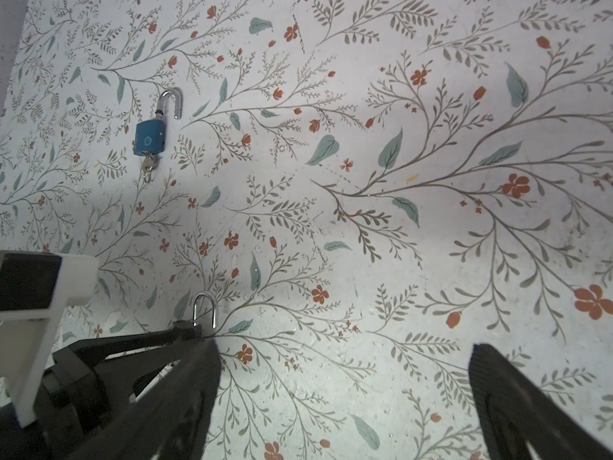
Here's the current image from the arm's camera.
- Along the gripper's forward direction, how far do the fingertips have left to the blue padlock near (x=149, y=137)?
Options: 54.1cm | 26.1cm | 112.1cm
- 26.1cm
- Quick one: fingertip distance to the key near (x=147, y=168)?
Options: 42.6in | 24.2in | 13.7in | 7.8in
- 13.7in
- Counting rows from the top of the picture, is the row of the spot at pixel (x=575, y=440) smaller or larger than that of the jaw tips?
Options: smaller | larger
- larger
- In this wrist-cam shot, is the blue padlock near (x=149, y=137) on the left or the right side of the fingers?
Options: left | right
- left
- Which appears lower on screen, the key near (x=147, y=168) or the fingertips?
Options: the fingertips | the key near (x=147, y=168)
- the fingertips
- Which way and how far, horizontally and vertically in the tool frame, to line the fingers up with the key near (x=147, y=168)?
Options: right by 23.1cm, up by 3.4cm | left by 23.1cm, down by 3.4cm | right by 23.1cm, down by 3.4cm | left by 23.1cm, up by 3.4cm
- left by 23.1cm, down by 3.4cm
